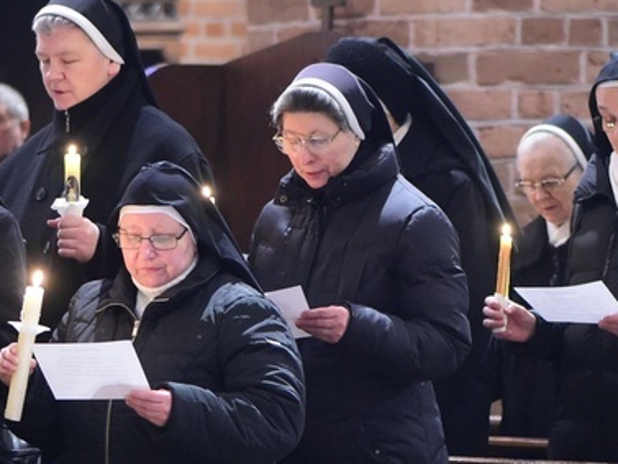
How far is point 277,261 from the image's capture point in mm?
10251

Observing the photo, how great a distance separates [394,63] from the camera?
1117cm

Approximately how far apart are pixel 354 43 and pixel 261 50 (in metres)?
2.87

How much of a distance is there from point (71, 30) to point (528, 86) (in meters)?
3.50

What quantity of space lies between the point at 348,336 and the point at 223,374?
0.69 metres

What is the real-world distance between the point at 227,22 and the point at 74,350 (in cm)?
1854

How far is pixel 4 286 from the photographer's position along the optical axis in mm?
9581

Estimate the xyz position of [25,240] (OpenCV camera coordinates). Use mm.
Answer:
(-713, 21, 10788)

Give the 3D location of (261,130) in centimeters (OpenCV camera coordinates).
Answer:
(-16, -33, 1409)

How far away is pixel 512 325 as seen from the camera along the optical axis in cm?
1049

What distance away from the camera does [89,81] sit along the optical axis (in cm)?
1063

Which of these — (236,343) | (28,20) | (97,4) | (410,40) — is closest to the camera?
(236,343)

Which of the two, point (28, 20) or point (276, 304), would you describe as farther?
point (28, 20)

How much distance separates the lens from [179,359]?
886 cm

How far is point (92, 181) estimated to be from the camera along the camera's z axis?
10.7 meters

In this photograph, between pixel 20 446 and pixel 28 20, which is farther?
pixel 28 20

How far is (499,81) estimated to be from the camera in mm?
13791

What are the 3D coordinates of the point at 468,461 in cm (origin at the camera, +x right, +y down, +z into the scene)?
(41, 59, 1095)

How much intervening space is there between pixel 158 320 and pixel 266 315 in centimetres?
23

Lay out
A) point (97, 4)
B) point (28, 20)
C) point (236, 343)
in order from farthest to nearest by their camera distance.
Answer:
point (28, 20) > point (97, 4) > point (236, 343)

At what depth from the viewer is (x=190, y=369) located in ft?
29.1

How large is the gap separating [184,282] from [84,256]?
888mm

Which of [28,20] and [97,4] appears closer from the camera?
[97,4]
